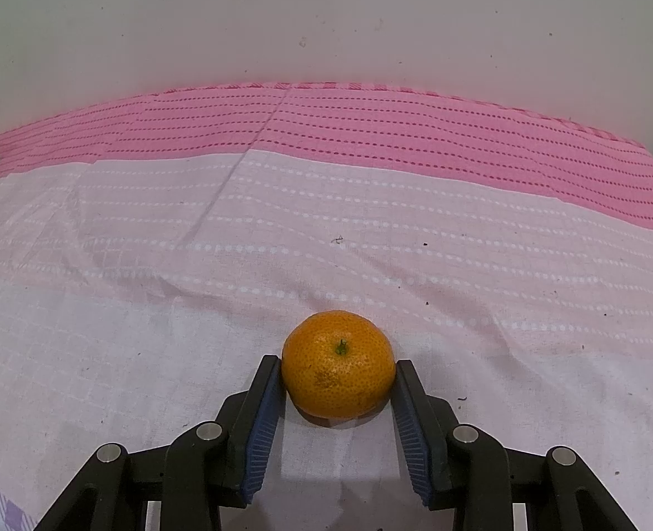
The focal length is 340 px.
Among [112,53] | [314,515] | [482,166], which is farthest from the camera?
[112,53]

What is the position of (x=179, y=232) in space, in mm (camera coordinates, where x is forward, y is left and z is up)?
(174, 80, 19)

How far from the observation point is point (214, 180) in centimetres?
20.6

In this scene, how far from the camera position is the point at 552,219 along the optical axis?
194mm

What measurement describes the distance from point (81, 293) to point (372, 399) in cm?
15.4

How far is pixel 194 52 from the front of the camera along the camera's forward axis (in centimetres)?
29.9

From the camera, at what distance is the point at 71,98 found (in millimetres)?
329

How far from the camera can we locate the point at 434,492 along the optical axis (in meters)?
0.060

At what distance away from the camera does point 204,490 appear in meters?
0.056

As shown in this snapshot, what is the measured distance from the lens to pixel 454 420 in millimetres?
82

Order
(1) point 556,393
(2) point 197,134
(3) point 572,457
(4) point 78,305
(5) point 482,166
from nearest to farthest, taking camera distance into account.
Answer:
(3) point 572,457 < (1) point 556,393 < (4) point 78,305 < (5) point 482,166 < (2) point 197,134

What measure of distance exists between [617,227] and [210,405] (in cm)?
29.4

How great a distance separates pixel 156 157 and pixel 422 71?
10.28 inches

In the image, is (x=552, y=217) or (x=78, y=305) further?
(x=552, y=217)

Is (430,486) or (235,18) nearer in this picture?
(430,486)

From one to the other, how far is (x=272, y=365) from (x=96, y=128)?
0.341m

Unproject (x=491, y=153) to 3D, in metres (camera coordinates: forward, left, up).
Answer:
(0.242, -0.131, 0.091)

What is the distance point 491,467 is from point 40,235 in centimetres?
27.3

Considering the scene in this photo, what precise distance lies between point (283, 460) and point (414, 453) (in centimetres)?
4.8

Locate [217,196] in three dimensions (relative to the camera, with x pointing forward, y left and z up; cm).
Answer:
(19.4, 6.5, 4.1)

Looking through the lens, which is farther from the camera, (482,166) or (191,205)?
(482,166)

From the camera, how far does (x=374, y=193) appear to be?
20.0 centimetres

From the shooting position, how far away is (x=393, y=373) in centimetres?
10.6
